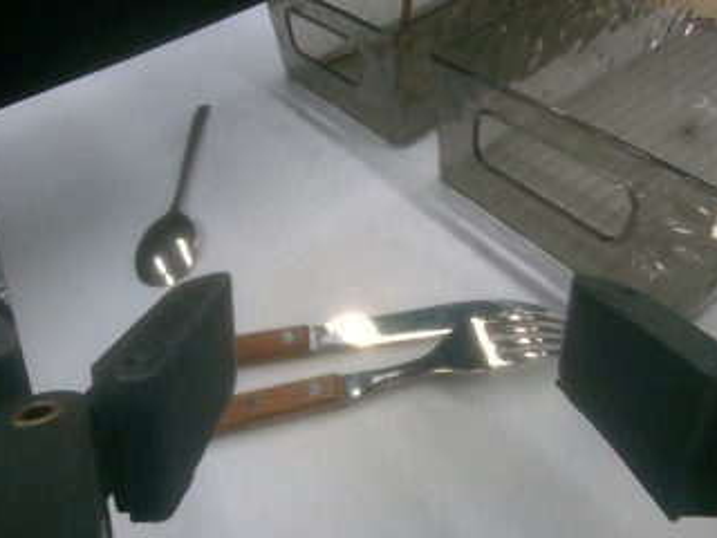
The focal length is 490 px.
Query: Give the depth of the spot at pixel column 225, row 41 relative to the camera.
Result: 17.9 in.
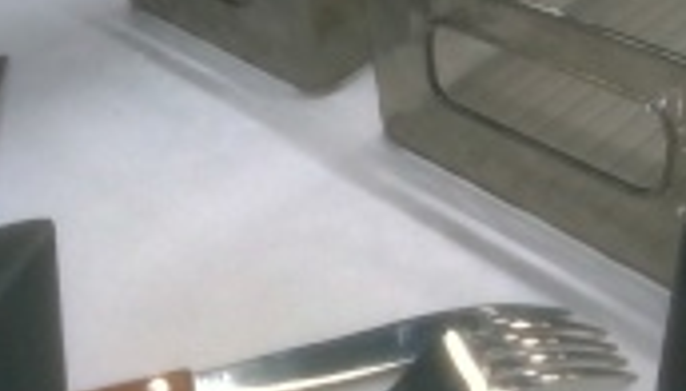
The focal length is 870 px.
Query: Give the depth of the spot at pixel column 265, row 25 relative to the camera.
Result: 13.7 in.
